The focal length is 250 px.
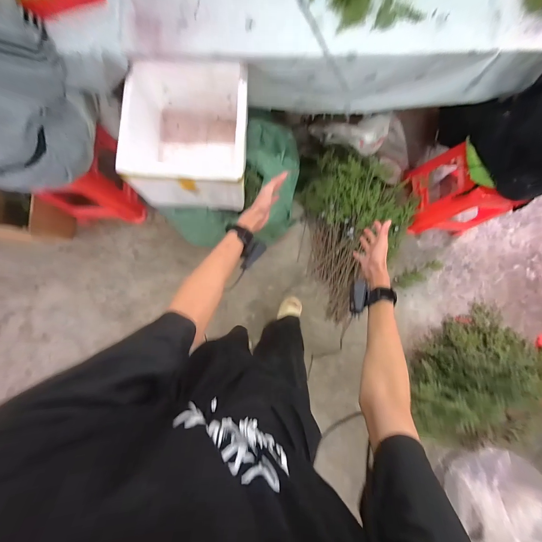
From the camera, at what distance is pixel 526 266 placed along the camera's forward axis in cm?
146.4

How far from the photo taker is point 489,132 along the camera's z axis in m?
0.93

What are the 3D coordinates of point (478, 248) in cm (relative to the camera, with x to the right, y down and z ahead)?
(124.6, -13.4, 148.8)

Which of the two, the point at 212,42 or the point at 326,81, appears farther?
the point at 326,81

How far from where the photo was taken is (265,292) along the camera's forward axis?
144.1cm

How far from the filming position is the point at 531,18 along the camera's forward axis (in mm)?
823

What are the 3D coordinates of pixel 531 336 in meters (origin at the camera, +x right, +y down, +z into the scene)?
(1.480, 0.369, 1.410)

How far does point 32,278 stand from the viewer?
129.3cm

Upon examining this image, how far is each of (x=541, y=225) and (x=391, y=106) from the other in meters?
1.31

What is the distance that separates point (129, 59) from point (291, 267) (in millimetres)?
1081

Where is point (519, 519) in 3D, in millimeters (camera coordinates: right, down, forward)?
(1040, 1042, 1040)

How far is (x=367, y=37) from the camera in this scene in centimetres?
79.4

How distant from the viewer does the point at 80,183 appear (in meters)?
1.09

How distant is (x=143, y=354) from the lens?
28.0 centimetres

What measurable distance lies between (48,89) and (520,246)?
2302 mm

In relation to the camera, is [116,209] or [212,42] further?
[116,209]

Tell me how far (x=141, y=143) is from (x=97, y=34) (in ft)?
0.95

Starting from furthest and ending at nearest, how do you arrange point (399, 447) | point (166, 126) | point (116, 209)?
point (116, 209), point (166, 126), point (399, 447)

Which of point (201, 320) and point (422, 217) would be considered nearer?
point (201, 320)

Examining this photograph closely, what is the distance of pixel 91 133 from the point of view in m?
0.93

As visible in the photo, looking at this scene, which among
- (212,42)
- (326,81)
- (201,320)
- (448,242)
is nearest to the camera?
(201,320)

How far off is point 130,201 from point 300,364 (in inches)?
47.06

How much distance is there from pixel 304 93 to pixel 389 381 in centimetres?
105.4
